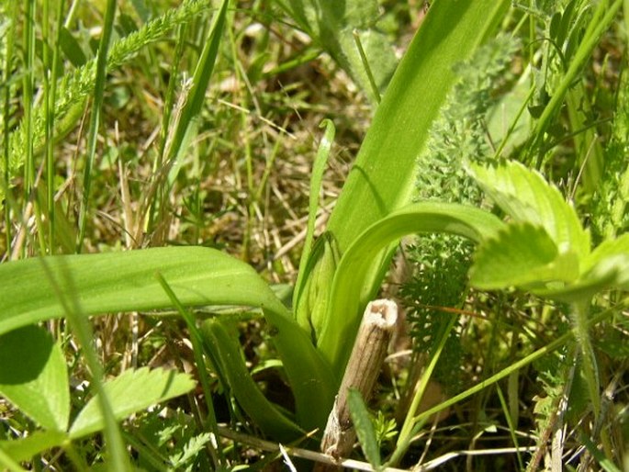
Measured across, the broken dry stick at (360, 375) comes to 0.8 cm.
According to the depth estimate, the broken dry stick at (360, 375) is 33.2 cm from the camera.
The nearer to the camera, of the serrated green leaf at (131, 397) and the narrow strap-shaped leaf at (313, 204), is the serrated green leaf.
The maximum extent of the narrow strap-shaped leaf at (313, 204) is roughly 5.0 cm.
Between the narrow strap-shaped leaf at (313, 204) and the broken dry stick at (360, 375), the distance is 4.7 cm.
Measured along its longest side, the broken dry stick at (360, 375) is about 4.2 cm.
